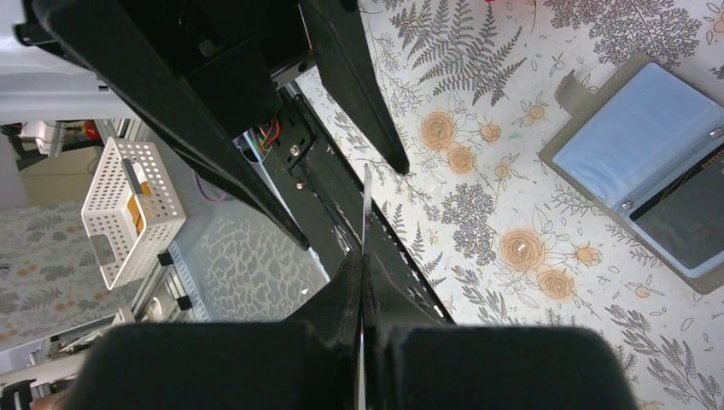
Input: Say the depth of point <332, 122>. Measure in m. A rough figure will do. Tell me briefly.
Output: Point <332, 122> sits 0.47 meters from the camera.
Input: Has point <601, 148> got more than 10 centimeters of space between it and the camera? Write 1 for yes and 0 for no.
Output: 1
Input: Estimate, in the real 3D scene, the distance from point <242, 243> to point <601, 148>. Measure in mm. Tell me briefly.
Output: The real-world distance between point <242, 243> and point <601, 148> is approximately 529 millimeters.
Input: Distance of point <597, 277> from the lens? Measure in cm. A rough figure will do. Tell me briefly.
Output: The z-distance from the camera to point <597, 277> is 32 centimeters.
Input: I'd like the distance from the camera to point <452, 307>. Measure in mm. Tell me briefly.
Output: Along the camera's viewing axis, point <452, 307> is 403 millimeters out.
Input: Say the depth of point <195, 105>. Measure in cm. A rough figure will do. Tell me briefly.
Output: From where the picture was taken, point <195, 105> is about 14 centimeters away.
